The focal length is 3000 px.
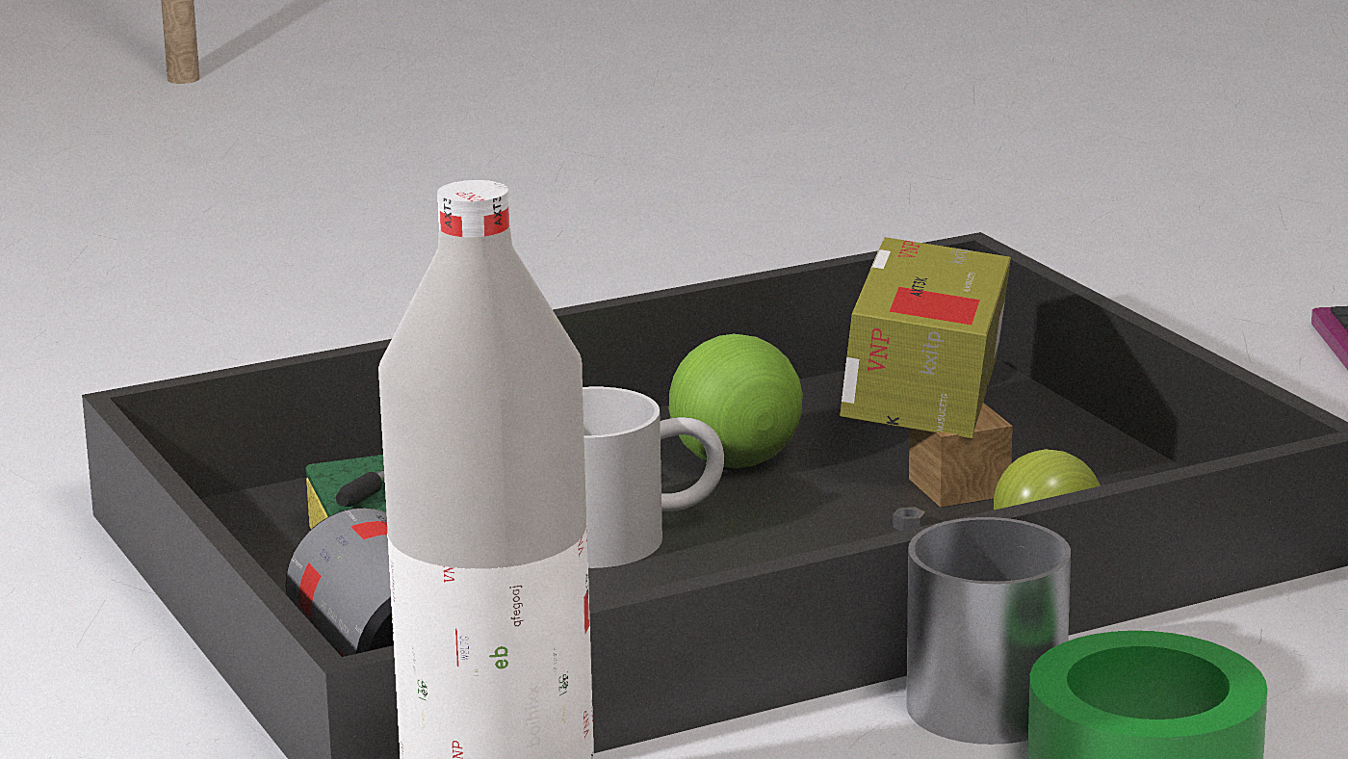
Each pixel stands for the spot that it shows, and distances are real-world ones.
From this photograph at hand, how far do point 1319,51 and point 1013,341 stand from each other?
85.1 centimetres

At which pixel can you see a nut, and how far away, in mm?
(908,518), 1686 mm

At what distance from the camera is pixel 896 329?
169.0cm

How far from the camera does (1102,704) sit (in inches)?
57.35

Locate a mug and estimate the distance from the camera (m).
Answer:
(982, 624), 1.437 m

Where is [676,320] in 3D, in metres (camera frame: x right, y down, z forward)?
(0.001, -0.037, 1.859)

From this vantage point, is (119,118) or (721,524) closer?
(721,524)

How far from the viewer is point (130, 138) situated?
2.460m

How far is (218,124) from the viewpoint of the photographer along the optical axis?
98.11 inches

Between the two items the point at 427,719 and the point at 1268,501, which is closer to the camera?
the point at 427,719

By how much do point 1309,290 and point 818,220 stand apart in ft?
1.219

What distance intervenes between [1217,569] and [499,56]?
123.1 centimetres

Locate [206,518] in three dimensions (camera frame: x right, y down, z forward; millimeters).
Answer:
(-240, 72, 1544)

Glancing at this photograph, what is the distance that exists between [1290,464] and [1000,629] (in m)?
0.249

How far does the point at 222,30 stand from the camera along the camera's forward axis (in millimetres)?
2785

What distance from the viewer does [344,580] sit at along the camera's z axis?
1.491 meters

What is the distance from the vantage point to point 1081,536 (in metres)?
1.553

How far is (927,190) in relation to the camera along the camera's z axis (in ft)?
7.517

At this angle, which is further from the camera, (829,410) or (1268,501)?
(829,410)
